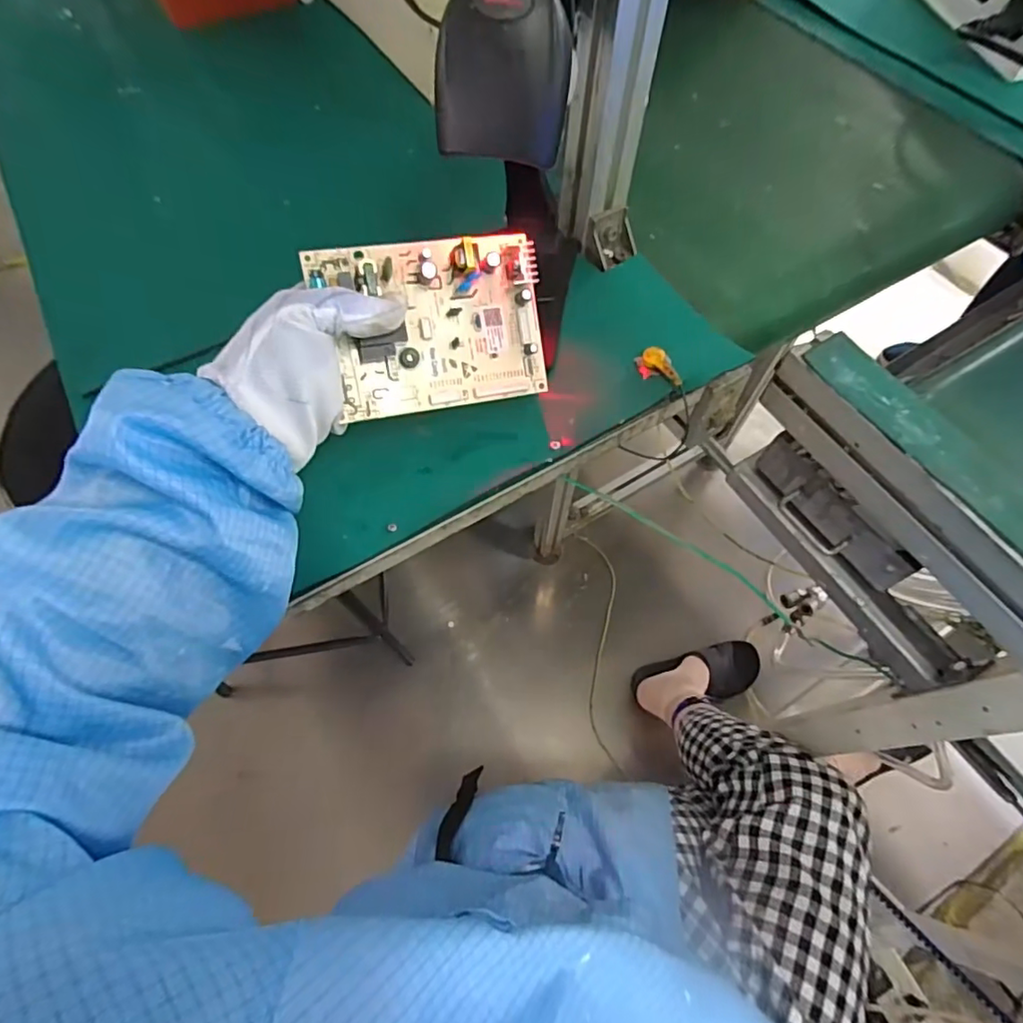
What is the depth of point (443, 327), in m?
0.341
